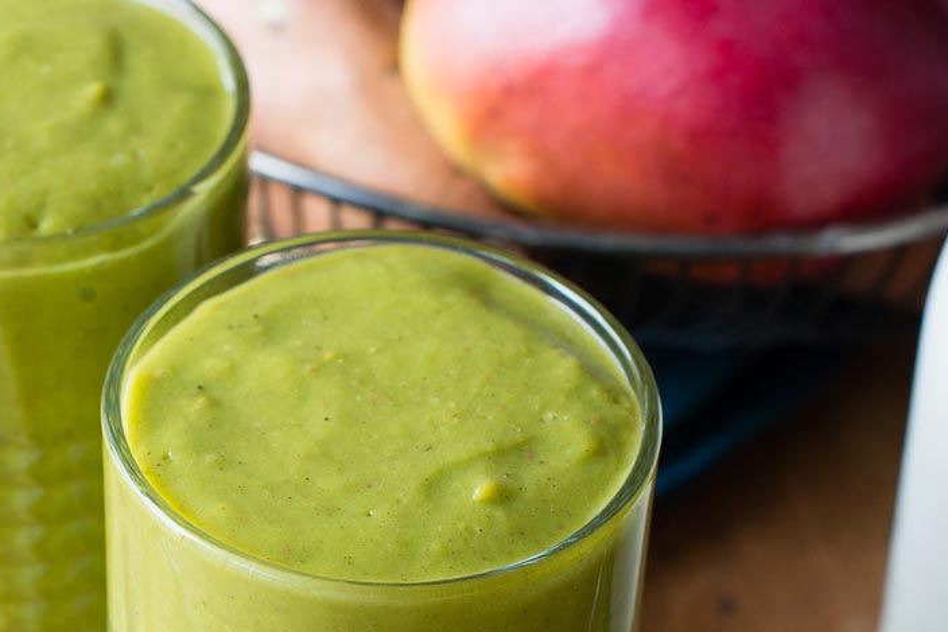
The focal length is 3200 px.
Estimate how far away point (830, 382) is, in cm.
60.9
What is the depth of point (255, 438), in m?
0.418
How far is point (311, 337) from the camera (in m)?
0.430
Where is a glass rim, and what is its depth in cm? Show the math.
Location: (345, 239)
Endpoints: (108, 384), (660, 408)
Size in the image = sqrt((660 - 108)^2 + (408 - 384)^2) = 553 px
Actual size: about 7.4 cm
Distance = focal length * actual size / size in the image = 3200 * 7.4 / 553 = 42.8 cm
